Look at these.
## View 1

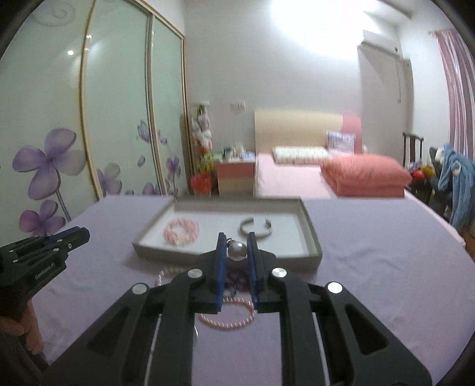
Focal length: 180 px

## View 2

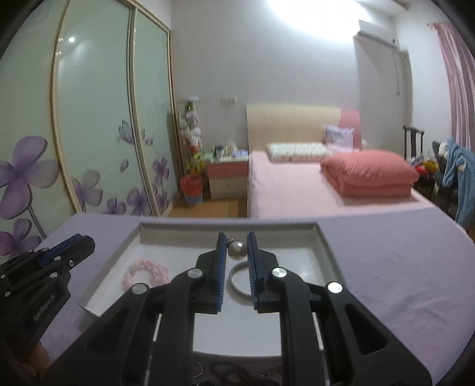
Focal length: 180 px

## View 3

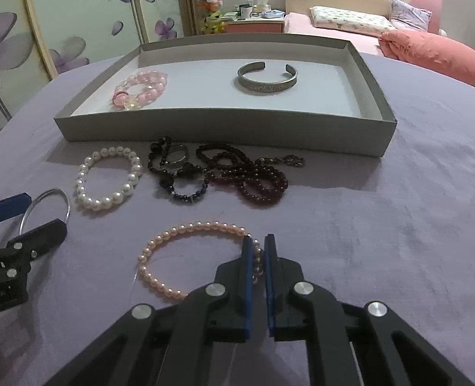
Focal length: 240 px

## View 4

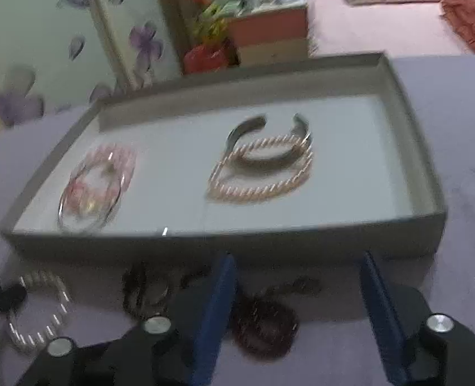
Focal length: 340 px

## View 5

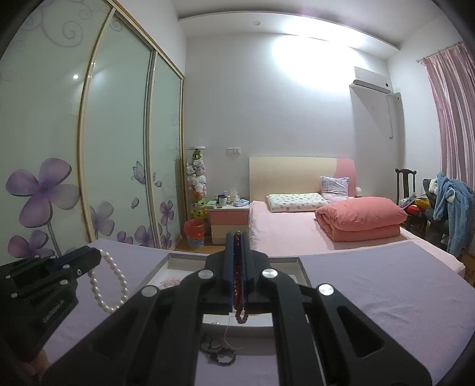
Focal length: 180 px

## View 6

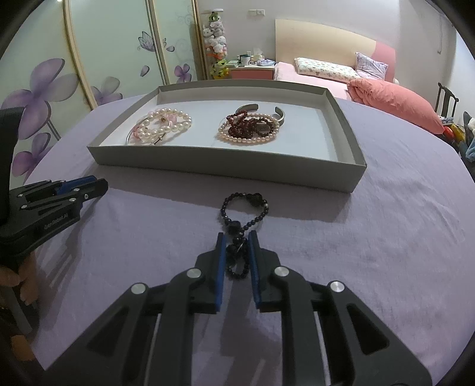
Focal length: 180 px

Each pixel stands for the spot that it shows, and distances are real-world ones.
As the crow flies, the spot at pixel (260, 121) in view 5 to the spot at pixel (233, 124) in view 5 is 35 cm.
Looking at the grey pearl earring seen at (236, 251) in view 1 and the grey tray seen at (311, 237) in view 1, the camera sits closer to the grey pearl earring.
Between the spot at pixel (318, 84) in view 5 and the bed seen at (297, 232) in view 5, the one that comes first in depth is the bed seen at (297, 232) in view 5.
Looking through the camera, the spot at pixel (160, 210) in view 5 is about 172 cm away.
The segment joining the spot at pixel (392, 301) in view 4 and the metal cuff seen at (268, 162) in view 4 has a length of 17 cm.
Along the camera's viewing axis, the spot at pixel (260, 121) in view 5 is 219 cm out.
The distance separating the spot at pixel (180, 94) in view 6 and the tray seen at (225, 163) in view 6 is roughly 25 cm.
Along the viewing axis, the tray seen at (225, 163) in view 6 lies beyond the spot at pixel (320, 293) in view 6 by 9 cm.
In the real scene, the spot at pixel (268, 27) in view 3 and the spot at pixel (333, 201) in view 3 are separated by 188 cm, point to point.
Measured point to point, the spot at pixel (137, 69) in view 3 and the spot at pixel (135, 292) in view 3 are 34 cm apart.
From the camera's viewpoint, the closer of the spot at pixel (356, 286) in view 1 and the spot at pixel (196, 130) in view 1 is the spot at pixel (356, 286) in view 1.
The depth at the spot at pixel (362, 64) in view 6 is 121 cm.
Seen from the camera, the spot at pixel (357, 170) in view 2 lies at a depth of 94 cm.
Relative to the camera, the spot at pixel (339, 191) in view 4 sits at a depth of 21 cm.
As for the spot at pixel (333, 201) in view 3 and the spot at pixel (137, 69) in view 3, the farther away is the spot at pixel (137, 69) in view 3.
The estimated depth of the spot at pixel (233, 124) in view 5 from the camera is 222 cm.
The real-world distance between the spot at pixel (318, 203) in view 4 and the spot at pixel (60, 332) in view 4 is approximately 19 cm.
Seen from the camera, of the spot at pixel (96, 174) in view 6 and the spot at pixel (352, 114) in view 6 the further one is the spot at pixel (352, 114) in view 6.
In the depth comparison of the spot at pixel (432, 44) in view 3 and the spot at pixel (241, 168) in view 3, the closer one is the spot at pixel (241, 168) in view 3.
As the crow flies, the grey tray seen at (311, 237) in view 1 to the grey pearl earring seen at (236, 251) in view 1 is 23 cm.
